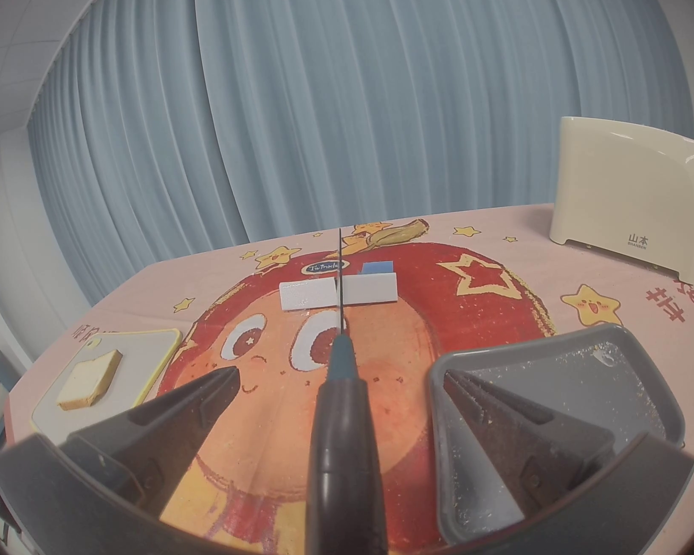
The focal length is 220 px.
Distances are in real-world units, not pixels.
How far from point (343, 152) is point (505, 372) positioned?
2.826 ft

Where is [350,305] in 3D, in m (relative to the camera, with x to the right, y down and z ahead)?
(0.003, 0.026, 0.208)

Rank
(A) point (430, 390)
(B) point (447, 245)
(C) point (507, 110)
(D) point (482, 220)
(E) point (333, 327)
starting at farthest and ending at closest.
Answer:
(C) point (507, 110) > (D) point (482, 220) > (B) point (447, 245) > (E) point (333, 327) > (A) point (430, 390)

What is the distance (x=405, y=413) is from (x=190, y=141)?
121.4 centimetres

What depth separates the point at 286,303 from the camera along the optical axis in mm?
214

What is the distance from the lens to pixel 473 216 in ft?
1.116

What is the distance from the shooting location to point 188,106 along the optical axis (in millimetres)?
668

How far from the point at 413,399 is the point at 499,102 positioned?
104.0 cm

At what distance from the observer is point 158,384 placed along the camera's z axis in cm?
15.4

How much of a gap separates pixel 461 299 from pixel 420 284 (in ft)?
0.148

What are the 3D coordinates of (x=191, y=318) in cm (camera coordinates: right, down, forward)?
(-19.4, 5.4, 24.0)

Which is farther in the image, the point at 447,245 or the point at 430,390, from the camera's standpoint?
the point at 447,245

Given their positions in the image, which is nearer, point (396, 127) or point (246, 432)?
point (246, 432)

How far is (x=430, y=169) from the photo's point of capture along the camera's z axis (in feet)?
2.486

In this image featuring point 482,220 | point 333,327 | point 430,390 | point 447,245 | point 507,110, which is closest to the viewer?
point 430,390

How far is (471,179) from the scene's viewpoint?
0.754 meters

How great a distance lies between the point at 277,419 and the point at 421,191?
0.874m

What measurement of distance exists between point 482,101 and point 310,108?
65.6cm

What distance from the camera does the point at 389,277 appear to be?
0.653ft

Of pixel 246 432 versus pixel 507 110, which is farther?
pixel 507 110

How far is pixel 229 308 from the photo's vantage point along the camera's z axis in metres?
0.246

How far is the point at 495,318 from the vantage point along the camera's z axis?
15.6cm

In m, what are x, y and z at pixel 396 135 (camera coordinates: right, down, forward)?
(0.184, -0.523, 0.710)
